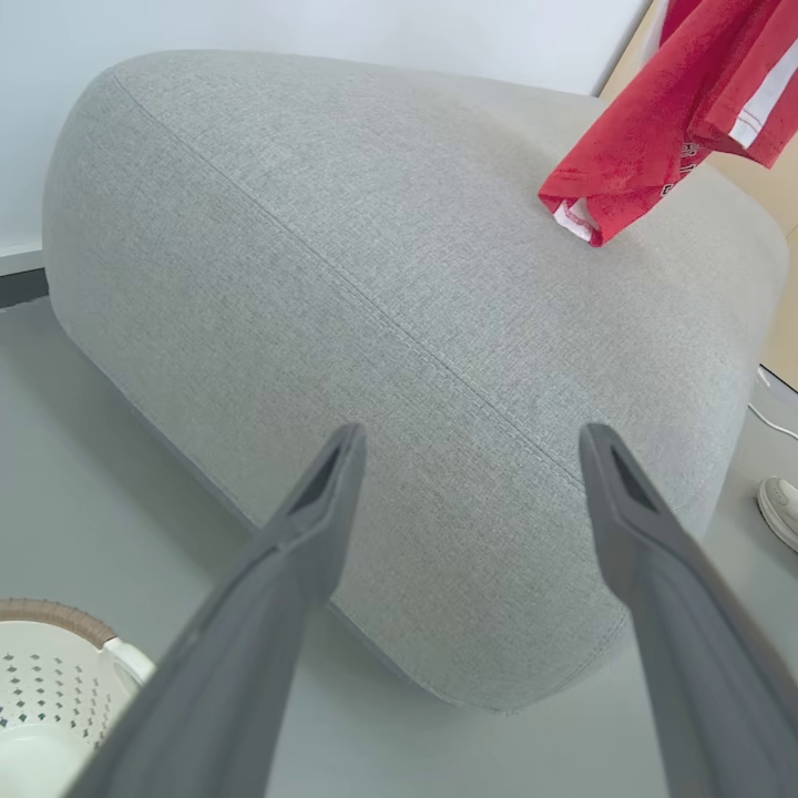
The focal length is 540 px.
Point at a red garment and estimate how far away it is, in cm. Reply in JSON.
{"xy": [646, 145], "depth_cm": 37.6}
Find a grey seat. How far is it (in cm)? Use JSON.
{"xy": [380, 331], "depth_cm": 31.8}
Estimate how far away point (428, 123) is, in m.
0.452
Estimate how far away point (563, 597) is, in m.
0.316
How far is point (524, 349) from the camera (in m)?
0.327
